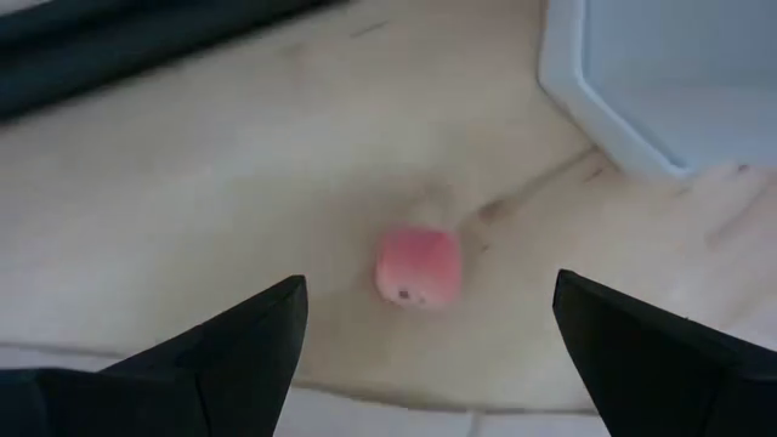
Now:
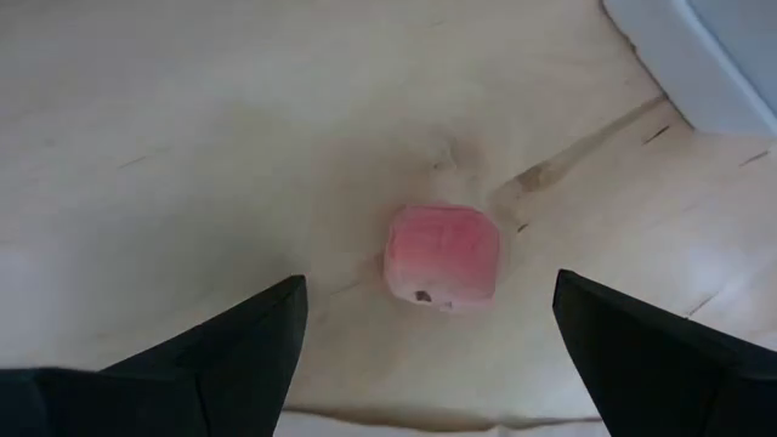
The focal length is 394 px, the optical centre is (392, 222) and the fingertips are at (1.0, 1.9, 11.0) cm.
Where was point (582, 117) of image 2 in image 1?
[530, 163]
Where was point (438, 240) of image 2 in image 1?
[417, 253]
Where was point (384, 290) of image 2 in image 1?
[375, 294]
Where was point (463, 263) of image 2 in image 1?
[433, 269]
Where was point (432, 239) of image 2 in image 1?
[412, 253]
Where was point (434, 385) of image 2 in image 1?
[417, 372]
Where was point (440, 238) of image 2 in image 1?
[418, 252]
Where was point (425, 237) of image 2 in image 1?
[406, 251]
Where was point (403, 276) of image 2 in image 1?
[389, 280]
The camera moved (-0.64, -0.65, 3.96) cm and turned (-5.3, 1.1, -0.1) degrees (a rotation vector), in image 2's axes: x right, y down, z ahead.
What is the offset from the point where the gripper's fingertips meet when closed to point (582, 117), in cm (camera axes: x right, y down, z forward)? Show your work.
Match in image 1: (530, 163)
Lens distortion: small
With the camera's turn undone = (530, 163) rotated by (5.3, -1.1, 0.1) degrees = (524, 126)
Parallax in x = 524 - 582 = -58 px
Pixels from centre = 524 - 392 = 132 px
Depth = (focal length · move right - pixels from centre · move ahead) / parallax = (394 · (-0.64) - 132 · 3.96) / (-58) = (-252.16 - 522.72) / (-58) = -774.88 / (-58) = 13.4 cm
Right of the camera = (x - centre x) · depth / focal length = (582 - 392) · 13.4 / 394 = 6.5 cm
Down from the camera = (y - centre y) · depth / focal length = (117 - 222) · 13.4 / 394 = -3.6 cm
From the fingertips = (right, down, depth) - fingertips = (6.5, -3.6, 13.4) - (1.0, 1.9, 11.0) = (5.5, -5.5, 2.4) cm
Between the fingers? no
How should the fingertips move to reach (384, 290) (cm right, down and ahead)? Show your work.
Match in image 1: (375, 294)
Lens distortion: small
With the camera's turn undone = (375, 294) rotated by (5.3, -1.1, 0.1) degrees = (368, 257)
Parallax in y = 257 - 290 = -33 px
Pixels from centre = 257 - 222 = 35 px
Depth = (focal length · move down - pixels from centre · move ahead) / parallax = (394 · (-0.65) - 35 · 3.96) / (-33) = (-256.1 - 138.6) / (-33) = -394.7 / (-33) = 12.0 cm
Right of the camera = (x - centre x) · depth / focal length = (384 - 392) · 12.0 / 394 = -0.2 cm
Down from the camera = (y - centre y) · depth / focal length = (290 - 222) · 12.0 / 394 = 2.1 cm
From the fingertips = (right, down, depth) - fingertips = (-0.2, 2.1, 12.0) - (1.0, 1.9, 11.0) = (-1.2, 0.2, 1.0) cm
Between the fingers? maybe
